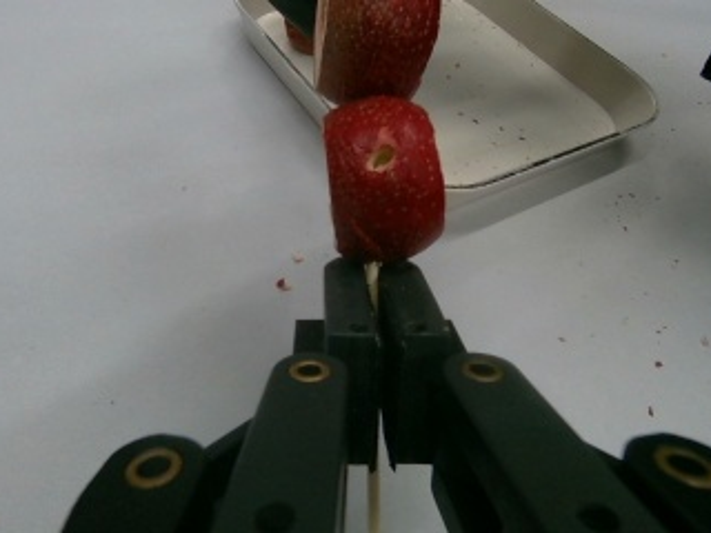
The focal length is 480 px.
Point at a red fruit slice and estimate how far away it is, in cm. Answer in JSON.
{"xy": [385, 169], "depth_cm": 8.5}
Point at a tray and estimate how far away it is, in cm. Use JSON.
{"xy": [527, 96], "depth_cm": 21.9}
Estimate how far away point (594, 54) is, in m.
0.225
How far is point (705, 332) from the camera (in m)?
0.157
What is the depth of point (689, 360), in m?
0.149
